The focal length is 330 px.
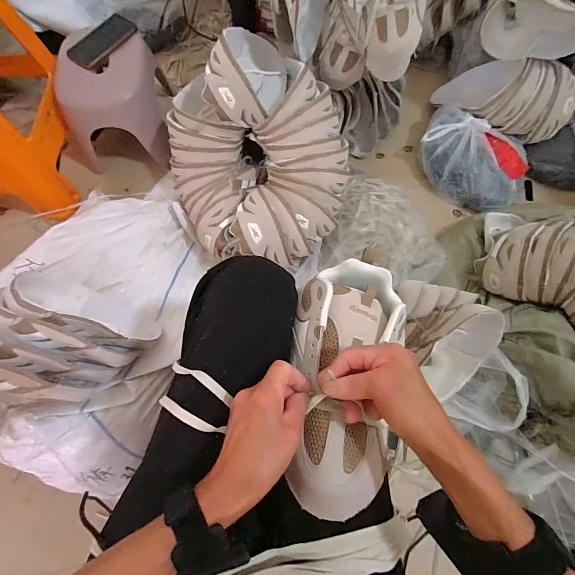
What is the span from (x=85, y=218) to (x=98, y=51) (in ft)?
1.266

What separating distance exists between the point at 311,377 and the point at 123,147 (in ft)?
2.769

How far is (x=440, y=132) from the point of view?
79.2 centimetres

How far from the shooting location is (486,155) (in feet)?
2.570

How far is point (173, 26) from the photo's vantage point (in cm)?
100.3

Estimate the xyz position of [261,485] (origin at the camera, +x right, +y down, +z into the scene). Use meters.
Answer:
(-0.020, 0.147, 0.246)

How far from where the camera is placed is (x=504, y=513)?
219mm

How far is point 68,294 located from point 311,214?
19.04 inches

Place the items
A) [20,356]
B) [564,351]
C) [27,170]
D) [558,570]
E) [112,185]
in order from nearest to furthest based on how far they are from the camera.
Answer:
[558,570]
[20,356]
[564,351]
[27,170]
[112,185]

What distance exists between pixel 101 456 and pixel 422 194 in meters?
0.890

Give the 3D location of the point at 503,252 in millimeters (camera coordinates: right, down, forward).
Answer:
(395, -64, 606)

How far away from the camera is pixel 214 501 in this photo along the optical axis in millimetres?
233

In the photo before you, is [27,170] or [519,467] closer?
[519,467]

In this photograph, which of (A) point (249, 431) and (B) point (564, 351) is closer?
(A) point (249, 431)

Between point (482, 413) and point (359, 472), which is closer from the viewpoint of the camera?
point (359, 472)

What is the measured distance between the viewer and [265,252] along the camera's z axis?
0.611 m

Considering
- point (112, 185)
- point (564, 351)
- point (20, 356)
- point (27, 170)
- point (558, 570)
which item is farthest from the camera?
point (112, 185)

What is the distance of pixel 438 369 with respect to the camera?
2.109ft

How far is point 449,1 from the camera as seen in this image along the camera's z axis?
2.782ft

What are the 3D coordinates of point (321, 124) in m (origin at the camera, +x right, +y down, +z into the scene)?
(0.067, -0.322, 0.655)

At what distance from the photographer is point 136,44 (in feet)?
2.490

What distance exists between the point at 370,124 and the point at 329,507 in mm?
863

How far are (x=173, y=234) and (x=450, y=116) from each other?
71.4 centimetres
